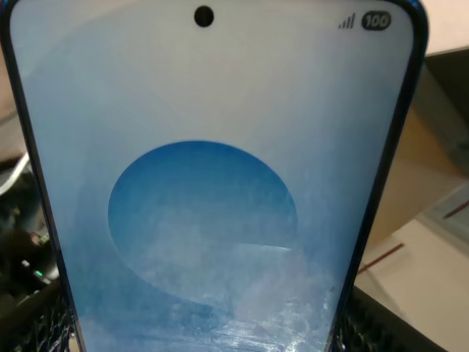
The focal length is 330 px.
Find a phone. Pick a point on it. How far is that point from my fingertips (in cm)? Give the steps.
Where the fingertips would meet: at (203, 300), depth ≈ 9.5 cm
Phone: at (212, 108), depth ≈ 6.5 cm
Ahead = object depth - fingertip depth = 6.5 - 9.5 = -3.0 cm
Right of the fingertips ≈ 0.2 cm
Down from the fingertips ≈ -4.8 cm
Straight-line distance = √(ahead² + right² + down²) = √((-3.0)² + 0.2² + (-4.8)²) = 5.7 cm
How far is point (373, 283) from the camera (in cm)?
293.8
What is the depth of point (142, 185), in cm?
7.3
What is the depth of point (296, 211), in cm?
7.3
